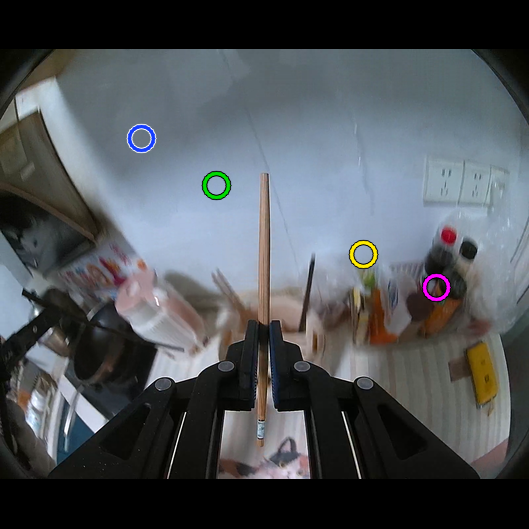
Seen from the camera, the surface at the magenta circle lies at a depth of 27.9 cm.
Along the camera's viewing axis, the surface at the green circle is 31.4 cm out.
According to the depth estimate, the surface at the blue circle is 24.2 cm from the camera.
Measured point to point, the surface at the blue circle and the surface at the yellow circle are 47.3 cm apart.
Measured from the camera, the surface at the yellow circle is 37.9 cm away.
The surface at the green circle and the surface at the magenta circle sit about 44.2 cm from each other.
